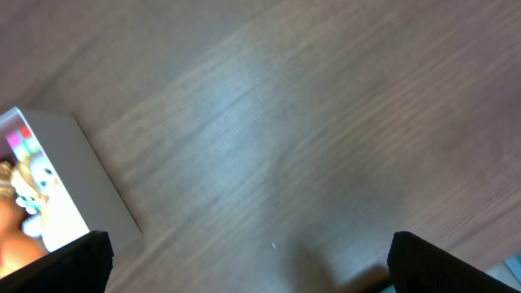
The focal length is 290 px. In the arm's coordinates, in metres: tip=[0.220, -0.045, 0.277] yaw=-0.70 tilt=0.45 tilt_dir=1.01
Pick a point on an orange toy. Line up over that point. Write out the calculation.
Orange toy: at (7, 250)
Spot straight below the gripper: (261, 170)
Error right in the image ~ -0.303 m
Error up in the image ~ -0.095 m
Image right, in the arm's axes = (cos(yaw), sin(yaw)) = (cos(-0.70), sin(-0.70)) = (0.765, -0.644)
Image up, in the arm's axes = (-sin(yaw), cos(yaw)) = (0.644, 0.765)
Move = error right * image right + error up * image up = -0.303 * (0.765, -0.644) + (-0.095) * (0.644, 0.765) = (-0.293, 0.122) m
Goal = tip + move = (0.220, -0.045) + (-0.293, 0.122) = (-0.073, 0.077) m
Length of the move = sqrt((-0.293)**2 + 0.122**2) = 0.317 m
Lined up before moving (within 0.02 m)? 0.317 >= 0.02, so no
